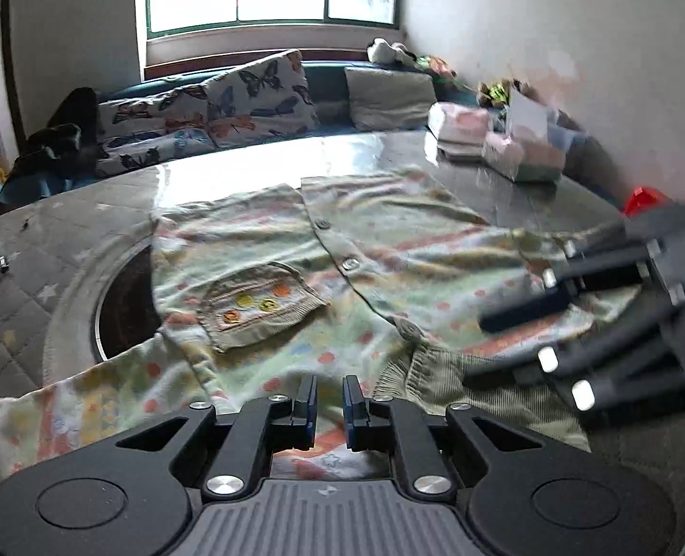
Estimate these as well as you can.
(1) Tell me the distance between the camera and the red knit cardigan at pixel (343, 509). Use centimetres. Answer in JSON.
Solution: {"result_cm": null}
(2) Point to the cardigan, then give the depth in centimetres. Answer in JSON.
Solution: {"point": [327, 267], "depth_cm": 28.8}
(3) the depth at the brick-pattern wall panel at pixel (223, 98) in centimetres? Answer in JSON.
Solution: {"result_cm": null}
